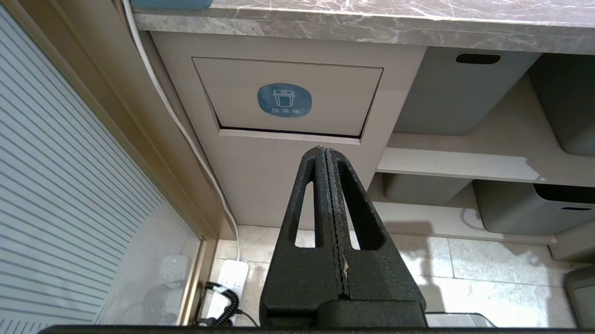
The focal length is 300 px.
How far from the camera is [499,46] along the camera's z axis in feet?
1.25

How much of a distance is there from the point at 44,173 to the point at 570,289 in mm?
1430

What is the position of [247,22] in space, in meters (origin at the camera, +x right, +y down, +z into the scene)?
(-0.062, -0.184, 0.381)

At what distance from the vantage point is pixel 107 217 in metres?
0.53

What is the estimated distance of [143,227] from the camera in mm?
650

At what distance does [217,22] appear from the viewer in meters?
0.38

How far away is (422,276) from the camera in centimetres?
105.3

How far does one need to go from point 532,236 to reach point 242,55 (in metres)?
1.17

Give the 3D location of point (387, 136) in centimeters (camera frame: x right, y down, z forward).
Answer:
(18.1, -6.9, 61.5)

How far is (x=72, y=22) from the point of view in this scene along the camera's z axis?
0.38 meters

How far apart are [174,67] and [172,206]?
0.39m

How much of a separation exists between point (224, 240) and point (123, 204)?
1.974ft

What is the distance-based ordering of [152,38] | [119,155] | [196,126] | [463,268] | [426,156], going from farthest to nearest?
[463,268] > [426,156] > [196,126] > [119,155] > [152,38]

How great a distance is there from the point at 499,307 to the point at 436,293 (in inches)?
8.02

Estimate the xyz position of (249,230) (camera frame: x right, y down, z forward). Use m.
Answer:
(-0.179, 0.226, 1.150)

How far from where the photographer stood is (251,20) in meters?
0.38

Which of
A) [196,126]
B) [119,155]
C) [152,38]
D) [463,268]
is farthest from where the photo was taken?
[463,268]

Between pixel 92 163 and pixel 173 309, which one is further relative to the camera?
pixel 173 309

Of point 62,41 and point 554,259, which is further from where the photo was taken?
point 554,259

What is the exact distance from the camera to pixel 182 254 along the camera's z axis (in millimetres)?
874

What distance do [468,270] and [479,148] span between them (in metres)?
0.51

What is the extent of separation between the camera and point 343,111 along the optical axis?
22.77 inches
